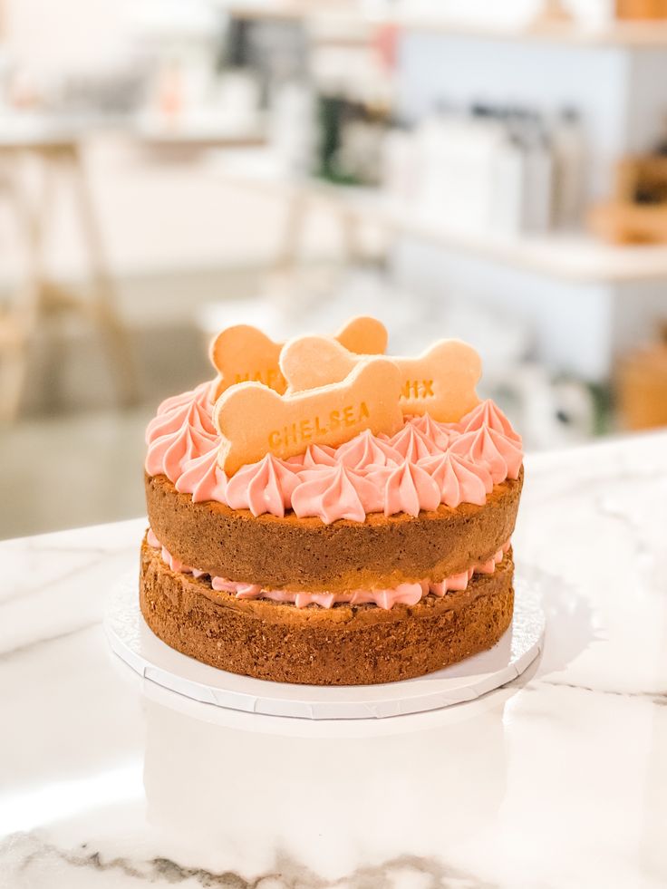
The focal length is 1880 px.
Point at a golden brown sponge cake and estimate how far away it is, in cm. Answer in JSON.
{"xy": [333, 524], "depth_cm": 73.2}
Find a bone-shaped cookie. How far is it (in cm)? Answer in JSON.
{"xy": [418, 374], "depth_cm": 80.9}
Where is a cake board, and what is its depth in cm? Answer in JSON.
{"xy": [314, 695], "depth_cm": 73.7}
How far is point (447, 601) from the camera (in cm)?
75.5
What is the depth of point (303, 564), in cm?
73.6
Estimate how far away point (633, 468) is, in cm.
101.0
